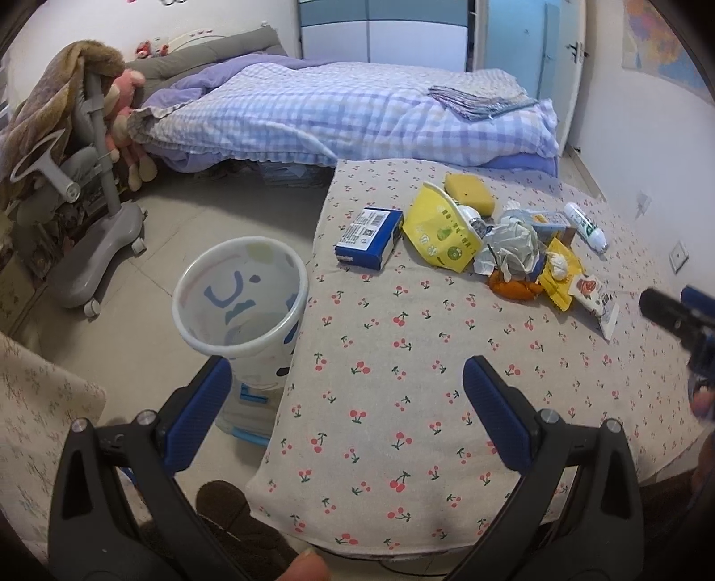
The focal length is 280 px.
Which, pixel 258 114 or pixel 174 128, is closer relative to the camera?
pixel 258 114

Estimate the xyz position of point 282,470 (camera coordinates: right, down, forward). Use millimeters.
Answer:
(-54, 158, 187)

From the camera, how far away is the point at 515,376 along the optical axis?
219 mm

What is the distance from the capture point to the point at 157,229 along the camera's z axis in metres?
0.953

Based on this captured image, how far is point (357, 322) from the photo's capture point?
276mm

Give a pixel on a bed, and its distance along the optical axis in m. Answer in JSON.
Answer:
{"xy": [340, 115], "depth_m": 0.587}

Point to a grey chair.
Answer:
[109, 178]

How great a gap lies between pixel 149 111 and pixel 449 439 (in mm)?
1498

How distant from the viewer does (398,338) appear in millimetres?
259

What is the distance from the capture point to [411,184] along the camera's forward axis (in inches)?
17.49

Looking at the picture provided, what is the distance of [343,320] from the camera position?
28.3 cm

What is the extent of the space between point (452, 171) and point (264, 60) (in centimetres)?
148.8

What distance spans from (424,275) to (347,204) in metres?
0.185

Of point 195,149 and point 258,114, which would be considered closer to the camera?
point 258,114

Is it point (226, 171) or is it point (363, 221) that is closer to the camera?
point (363, 221)

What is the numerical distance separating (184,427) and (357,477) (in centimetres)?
16.7

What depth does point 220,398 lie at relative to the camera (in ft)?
0.300

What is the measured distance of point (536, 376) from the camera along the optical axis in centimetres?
21.6

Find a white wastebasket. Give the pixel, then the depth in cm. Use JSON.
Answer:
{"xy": [241, 304], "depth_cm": 46.3}

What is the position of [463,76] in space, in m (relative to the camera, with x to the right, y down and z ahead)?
(0.656, -1.160, 1.128)
